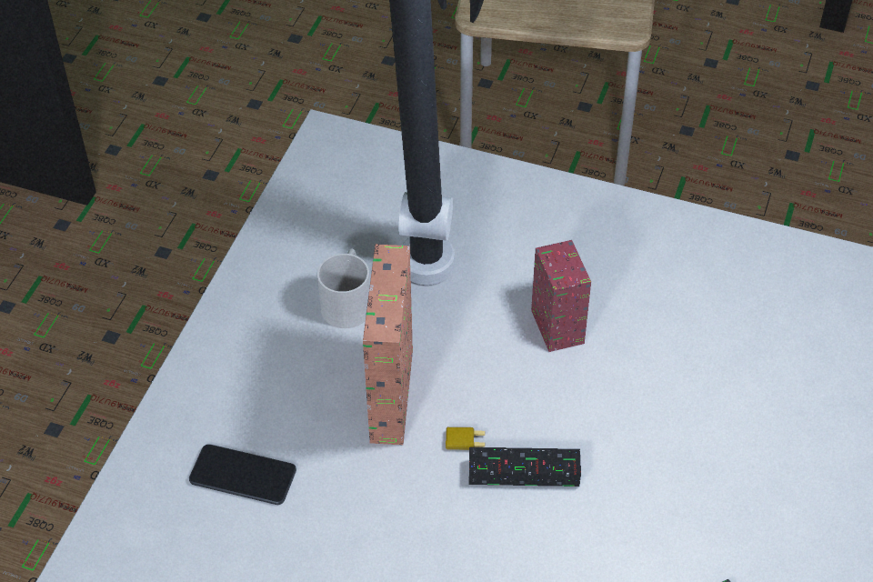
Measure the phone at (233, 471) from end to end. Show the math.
Real span: about 15.7 cm
Endpoints: (195, 462), (290, 485)
Span in pixels = sqrt((290 - 195)^2 + (485 - 462)^2) = 98 px
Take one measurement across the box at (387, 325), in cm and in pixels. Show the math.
Real span: about 32.5 cm
Endpoints: (387, 245), (387, 444)
Span in pixels = 444 - 245 = 199 px
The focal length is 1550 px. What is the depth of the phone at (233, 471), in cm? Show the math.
Distance = focal length * real span / span in pixels = 1550 * 15.7 / 98 = 248.3 cm
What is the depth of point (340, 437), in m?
2.482
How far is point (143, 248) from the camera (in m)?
3.645
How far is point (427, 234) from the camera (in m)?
2.595
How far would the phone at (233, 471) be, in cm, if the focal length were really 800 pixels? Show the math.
Distance = focal length * real span / span in pixels = 800 * 15.7 / 98 = 128.2 cm
